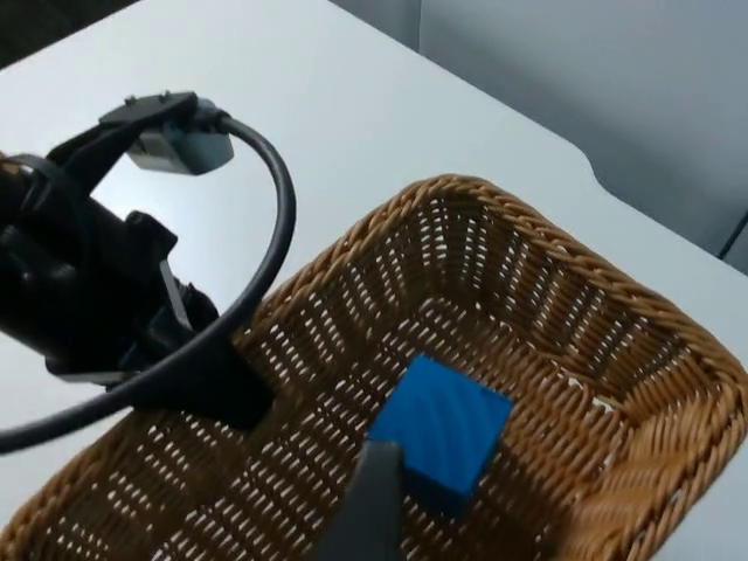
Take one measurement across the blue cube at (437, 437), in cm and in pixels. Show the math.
Actual size ~ 4.9 cm
Endpoints: (382, 410), (487, 462)
Apparent size = sqrt((487 - 382)**2 + (462 - 410)**2) = 117 px
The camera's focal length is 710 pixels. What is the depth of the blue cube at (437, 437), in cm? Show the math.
Depth = focal length * actual size / apparent size = 710 * 4.9 / 117 = 29.7 cm
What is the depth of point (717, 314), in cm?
56.4
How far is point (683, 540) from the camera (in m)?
0.462
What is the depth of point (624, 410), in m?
0.418
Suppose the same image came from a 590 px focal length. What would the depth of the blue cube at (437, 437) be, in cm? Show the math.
Depth = focal length * actual size / apparent size = 590 * 4.9 / 117 = 24.7 cm
